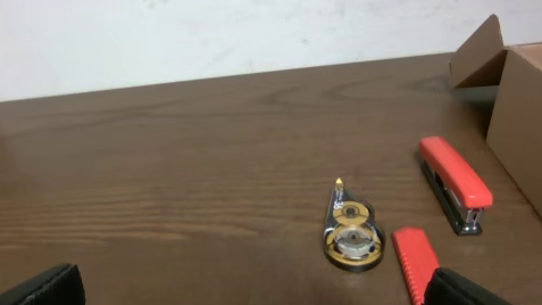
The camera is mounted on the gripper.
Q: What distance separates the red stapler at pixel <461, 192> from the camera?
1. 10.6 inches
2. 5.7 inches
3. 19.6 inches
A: 1.
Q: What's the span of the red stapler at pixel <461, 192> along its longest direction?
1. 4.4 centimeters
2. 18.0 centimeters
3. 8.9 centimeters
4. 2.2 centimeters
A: 3.
